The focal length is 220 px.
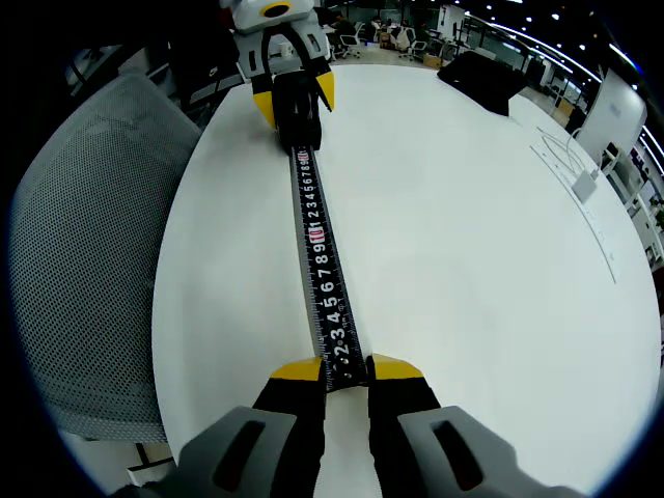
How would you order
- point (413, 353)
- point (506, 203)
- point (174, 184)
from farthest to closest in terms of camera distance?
point (174, 184) → point (506, 203) → point (413, 353)

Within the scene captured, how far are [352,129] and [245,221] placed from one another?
0.575ft

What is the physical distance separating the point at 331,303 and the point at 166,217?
242 millimetres

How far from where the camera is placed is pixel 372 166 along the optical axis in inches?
8.15

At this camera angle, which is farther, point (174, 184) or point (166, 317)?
point (174, 184)

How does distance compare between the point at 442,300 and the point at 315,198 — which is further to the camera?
the point at 315,198

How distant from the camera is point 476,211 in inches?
7.04

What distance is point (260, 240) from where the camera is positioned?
0.552 ft

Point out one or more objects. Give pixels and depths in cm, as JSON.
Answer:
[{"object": "blade", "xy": [319, 270], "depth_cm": 14.8}]

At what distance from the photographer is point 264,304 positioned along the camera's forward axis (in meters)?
0.143

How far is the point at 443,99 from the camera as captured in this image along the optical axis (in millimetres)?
324

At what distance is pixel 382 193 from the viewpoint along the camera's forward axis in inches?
7.43

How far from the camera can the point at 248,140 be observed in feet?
0.807

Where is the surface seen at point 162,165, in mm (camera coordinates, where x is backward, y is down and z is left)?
(-213, -125, 249)

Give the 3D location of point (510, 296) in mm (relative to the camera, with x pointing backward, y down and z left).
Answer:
(-138, 34, -139)

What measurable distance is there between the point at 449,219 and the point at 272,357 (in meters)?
0.176

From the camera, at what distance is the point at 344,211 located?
0.179 metres

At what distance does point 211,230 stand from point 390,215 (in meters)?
0.160
